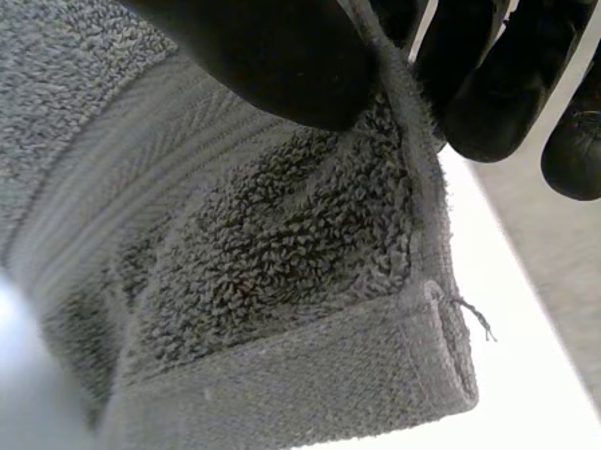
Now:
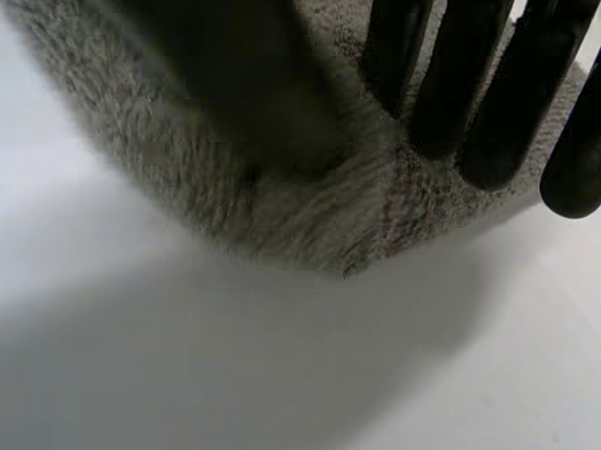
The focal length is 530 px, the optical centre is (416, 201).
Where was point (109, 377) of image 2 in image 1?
out of view
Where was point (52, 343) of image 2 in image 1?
out of view
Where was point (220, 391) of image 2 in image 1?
out of view
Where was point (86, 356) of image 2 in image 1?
out of view
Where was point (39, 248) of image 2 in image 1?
out of view
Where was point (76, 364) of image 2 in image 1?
out of view
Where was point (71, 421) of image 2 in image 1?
out of view
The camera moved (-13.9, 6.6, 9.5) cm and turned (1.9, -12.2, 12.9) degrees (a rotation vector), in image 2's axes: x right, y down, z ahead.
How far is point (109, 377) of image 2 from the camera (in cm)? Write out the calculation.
Match in image 1: out of view, so can't triangulate
Depth by eye ≈ 12.0 cm
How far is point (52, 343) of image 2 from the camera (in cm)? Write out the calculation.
Match in image 1: out of view, so can't triangulate
Depth by eye ≈ 11.9 cm
